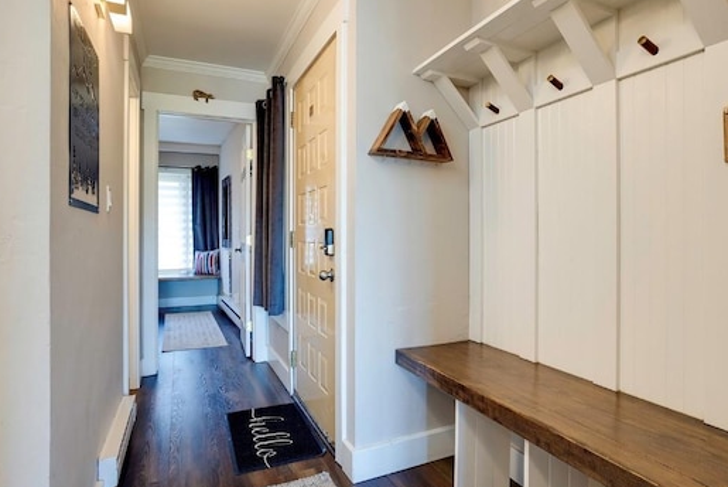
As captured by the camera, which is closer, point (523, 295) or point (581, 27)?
point (581, 27)

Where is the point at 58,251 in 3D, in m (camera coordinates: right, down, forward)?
(-0.81, 0.02, 1.13)

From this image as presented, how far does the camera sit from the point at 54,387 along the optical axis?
3.57 ft

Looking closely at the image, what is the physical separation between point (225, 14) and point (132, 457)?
2566mm

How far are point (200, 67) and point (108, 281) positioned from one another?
2.15 metres

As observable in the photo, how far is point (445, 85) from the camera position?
194cm

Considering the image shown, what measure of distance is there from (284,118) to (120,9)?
1.36 meters

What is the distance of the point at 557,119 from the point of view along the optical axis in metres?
1.58

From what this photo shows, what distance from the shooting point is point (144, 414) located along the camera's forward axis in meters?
2.63

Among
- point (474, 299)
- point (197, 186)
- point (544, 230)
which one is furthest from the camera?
point (197, 186)

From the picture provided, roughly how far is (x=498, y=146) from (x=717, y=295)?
1046 millimetres

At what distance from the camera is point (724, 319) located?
1083mm

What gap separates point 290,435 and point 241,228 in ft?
9.15

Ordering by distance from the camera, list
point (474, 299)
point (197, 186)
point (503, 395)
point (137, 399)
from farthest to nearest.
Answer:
point (197, 186) > point (137, 399) > point (474, 299) > point (503, 395)

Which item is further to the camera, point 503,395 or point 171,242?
point 171,242

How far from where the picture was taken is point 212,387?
308cm

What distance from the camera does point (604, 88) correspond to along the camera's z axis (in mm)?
1391

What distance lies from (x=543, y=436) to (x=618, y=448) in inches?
7.4

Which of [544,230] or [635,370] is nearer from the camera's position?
[635,370]

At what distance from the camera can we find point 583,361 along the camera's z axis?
1.49 m

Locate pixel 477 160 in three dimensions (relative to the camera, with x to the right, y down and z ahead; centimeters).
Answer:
(56, -41, 203)

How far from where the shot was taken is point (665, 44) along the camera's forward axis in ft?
3.99

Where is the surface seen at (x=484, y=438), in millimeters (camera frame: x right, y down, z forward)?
(496, 798, 1684)
